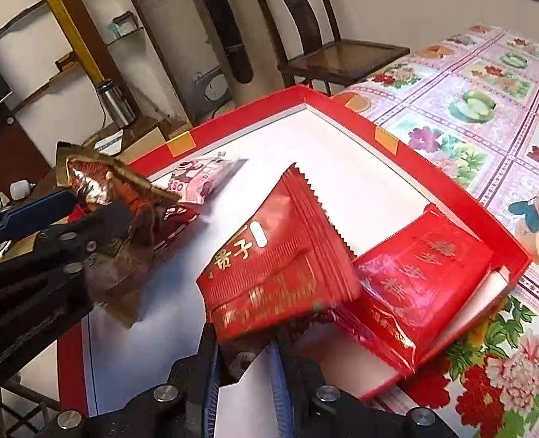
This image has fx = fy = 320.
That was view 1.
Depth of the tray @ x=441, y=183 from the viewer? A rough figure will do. 18 cm
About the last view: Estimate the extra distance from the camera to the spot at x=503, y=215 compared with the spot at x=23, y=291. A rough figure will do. 11 cm
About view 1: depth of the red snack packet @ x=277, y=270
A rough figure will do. 9 cm
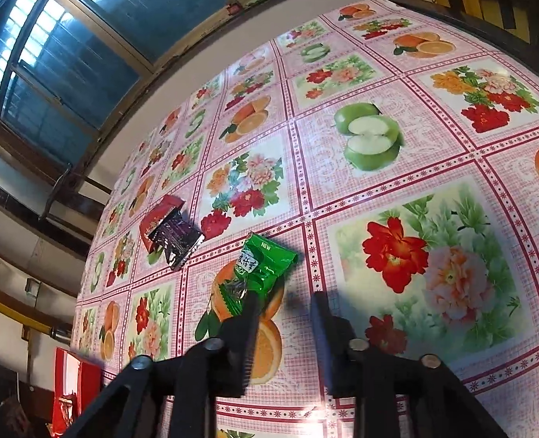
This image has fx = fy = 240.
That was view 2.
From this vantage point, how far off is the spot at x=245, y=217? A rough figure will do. 20 cm
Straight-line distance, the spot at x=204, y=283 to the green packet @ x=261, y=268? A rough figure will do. 7 cm
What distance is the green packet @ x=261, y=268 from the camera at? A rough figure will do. 15 cm
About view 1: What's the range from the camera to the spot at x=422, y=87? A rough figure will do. 31 cm
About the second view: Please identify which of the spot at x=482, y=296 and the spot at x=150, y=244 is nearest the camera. The spot at x=482, y=296
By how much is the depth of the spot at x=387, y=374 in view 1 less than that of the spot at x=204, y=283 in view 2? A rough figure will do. 7 cm
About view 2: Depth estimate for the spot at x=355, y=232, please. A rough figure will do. 14 cm
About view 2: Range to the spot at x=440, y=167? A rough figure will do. 12 cm
